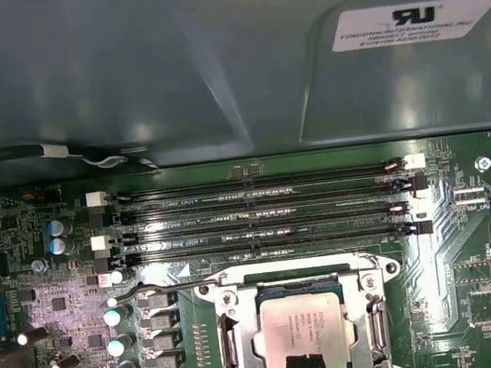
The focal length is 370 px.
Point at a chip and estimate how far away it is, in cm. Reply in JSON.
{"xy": [301, 325], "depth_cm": 17.7}
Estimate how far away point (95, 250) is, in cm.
17.0
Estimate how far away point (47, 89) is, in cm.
9.3
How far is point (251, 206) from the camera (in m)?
0.18
